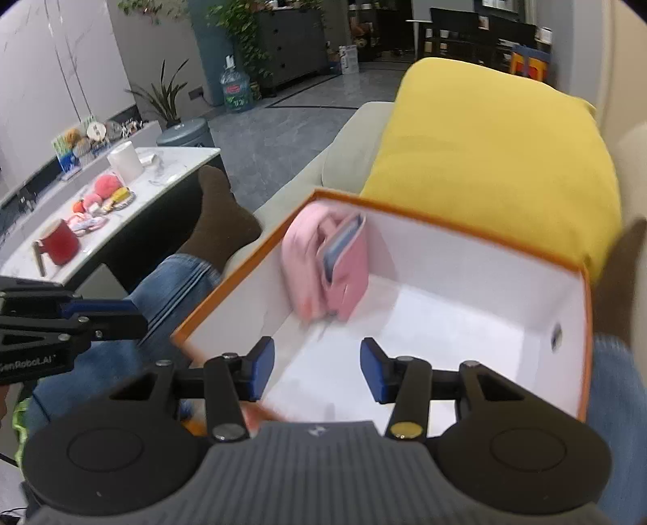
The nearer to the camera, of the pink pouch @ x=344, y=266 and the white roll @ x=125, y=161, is the pink pouch.
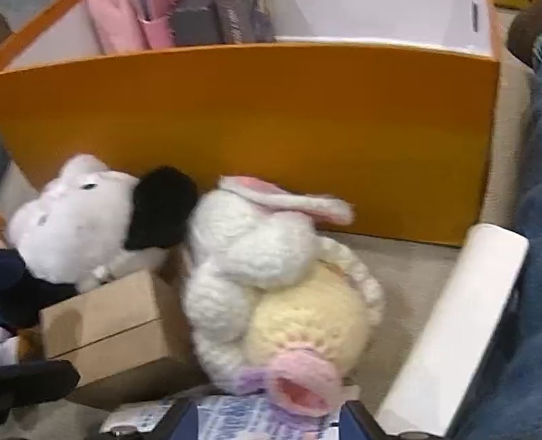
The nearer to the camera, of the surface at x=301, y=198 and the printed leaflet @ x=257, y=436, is the printed leaflet @ x=257, y=436.
